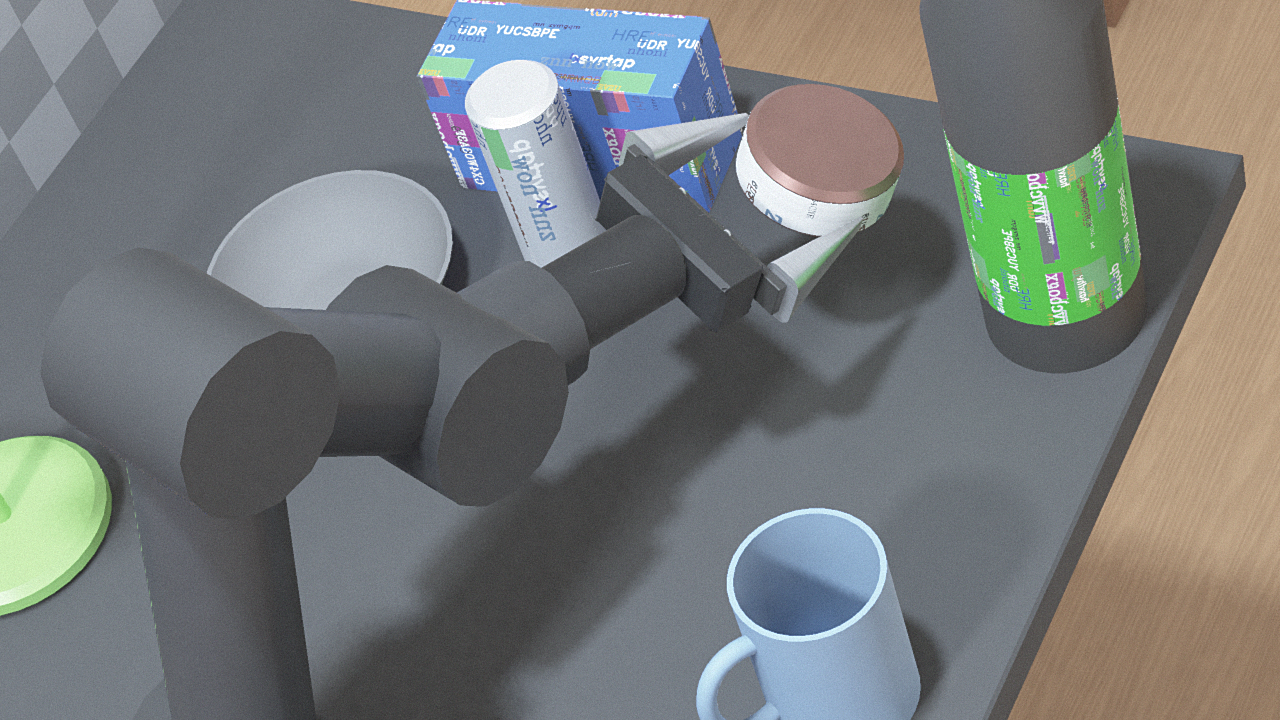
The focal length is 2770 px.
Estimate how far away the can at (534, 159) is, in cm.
153.6
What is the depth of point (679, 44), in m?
1.57
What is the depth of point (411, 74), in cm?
175.7
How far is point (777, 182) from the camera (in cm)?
142.9
